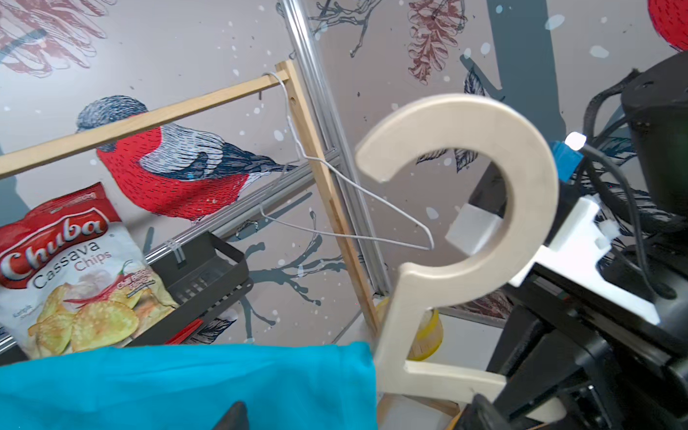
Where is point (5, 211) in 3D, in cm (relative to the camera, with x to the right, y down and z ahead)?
(-47.1, -0.3, 47.1)

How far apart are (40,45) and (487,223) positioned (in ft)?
2.15

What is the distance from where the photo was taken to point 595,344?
0.467ft

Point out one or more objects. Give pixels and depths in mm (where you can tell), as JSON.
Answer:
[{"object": "teal t-shirt", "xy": [114, 420], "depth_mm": 140}, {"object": "cream wooden hanger", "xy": [529, 183]}]

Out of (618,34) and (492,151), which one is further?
(618,34)

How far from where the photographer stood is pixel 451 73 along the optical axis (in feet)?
2.03

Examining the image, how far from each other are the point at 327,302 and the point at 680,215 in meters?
0.81

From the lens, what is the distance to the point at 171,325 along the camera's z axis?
456 mm

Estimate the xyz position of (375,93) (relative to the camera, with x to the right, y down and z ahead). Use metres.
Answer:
(0.074, -0.253, 0.742)

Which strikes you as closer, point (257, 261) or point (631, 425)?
point (631, 425)

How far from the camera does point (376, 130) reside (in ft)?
0.34

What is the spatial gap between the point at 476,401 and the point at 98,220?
0.57 m

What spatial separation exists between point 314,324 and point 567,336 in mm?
777

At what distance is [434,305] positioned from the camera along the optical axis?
0.13 meters

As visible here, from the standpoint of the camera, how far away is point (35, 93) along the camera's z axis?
1.612 feet

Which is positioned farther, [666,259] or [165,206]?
[165,206]

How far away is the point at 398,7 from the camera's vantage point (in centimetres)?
62.9

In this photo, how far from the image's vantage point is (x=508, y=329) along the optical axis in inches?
7.22
